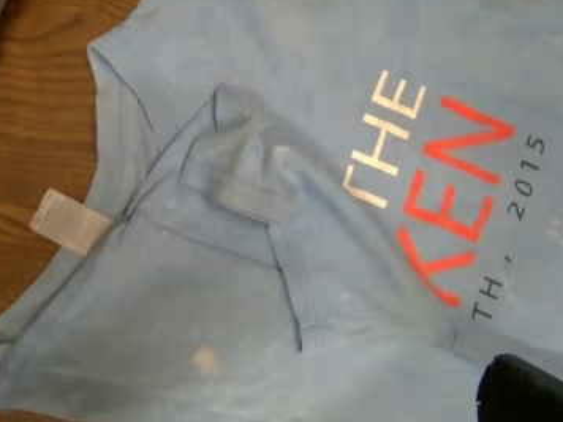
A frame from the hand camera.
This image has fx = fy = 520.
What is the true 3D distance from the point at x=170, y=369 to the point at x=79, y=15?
222mm
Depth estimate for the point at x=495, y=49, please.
354mm
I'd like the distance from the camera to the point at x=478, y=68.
351mm
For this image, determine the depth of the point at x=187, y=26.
310mm
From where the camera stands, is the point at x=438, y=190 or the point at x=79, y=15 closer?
the point at x=79, y=15
